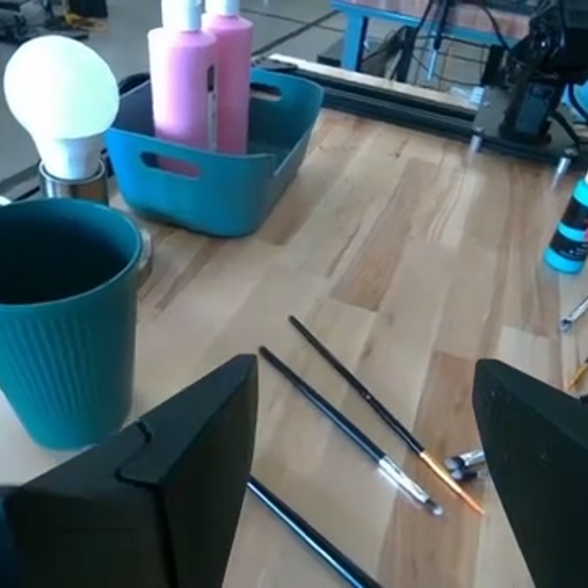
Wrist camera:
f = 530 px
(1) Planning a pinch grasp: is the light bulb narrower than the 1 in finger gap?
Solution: no
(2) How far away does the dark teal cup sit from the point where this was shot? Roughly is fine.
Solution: 10 in
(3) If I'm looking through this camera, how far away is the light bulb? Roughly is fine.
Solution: 11 in
